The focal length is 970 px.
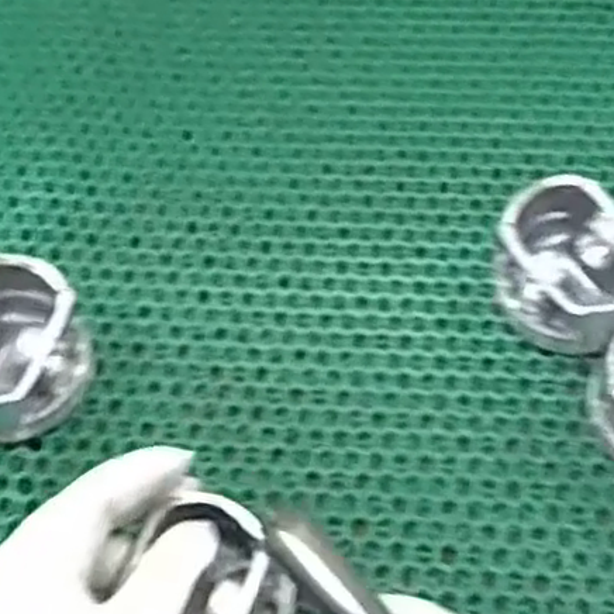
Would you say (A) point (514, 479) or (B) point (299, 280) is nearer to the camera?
(A) point (514, 479)

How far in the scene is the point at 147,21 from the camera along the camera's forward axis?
59.4 centimetres

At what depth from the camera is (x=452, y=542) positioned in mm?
445

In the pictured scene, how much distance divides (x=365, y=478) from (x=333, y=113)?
0.214 m

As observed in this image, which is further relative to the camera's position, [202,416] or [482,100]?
[482,100]

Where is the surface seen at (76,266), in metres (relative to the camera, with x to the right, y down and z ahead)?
(-0.121, -0.022, 0.519)

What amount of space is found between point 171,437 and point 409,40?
273mm

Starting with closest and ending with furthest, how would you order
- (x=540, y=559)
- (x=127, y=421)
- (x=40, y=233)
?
(x=540, y=559) < (x=127, y=421) < (x=40, y=233)

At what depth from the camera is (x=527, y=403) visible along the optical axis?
467 mm

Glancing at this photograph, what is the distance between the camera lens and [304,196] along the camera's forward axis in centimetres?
52.9

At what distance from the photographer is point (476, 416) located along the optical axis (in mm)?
468

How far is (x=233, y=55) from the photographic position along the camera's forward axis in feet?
1.903

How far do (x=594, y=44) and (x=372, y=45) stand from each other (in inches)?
5.24

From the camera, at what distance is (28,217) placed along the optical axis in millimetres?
536

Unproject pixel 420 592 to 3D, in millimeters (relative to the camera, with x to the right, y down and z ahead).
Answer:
(51, 127, 437)

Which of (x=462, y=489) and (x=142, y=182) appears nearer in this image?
(x=462, y=489)

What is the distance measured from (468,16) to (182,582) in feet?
1.210

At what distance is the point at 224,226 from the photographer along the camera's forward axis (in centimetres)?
52.5

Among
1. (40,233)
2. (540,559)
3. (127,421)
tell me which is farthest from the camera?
(40,233)

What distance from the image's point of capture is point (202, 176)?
0.541 m

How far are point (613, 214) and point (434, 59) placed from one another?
0.542 ft

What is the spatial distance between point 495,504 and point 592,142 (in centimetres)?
21.3

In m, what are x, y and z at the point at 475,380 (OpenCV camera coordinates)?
(0.083, 0.036, 0.474)
